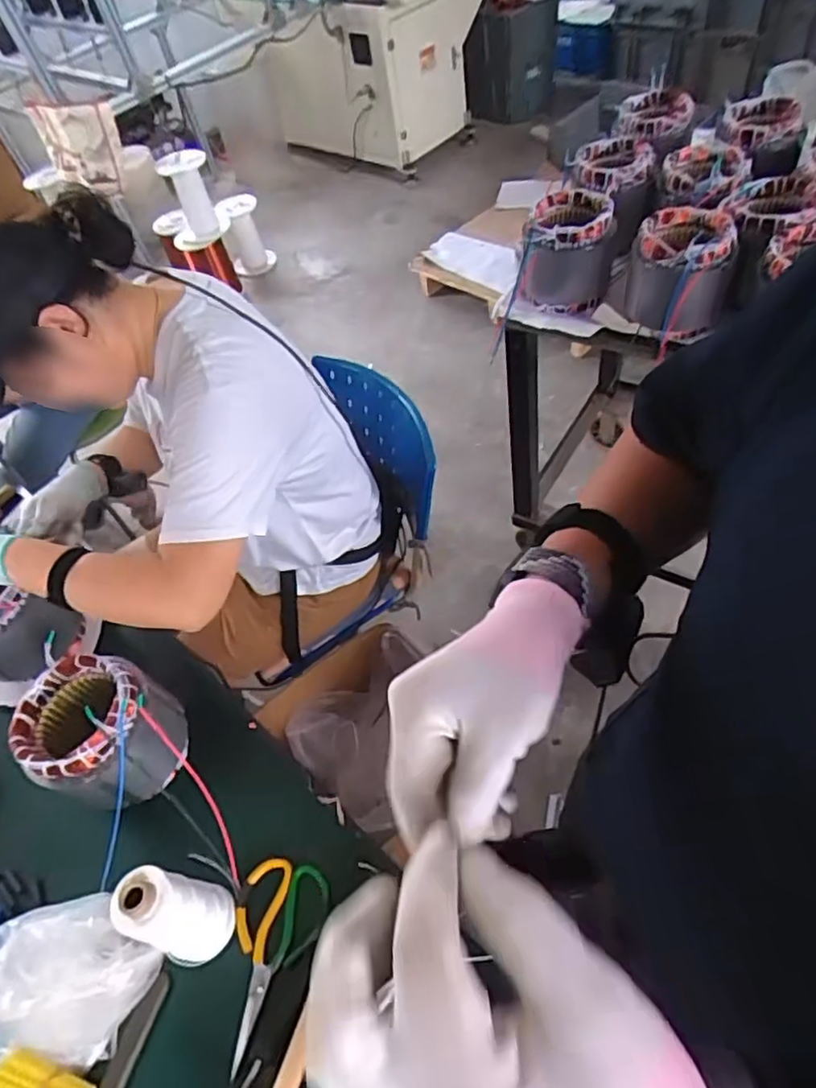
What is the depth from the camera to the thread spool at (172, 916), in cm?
63.5
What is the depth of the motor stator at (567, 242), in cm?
112.8
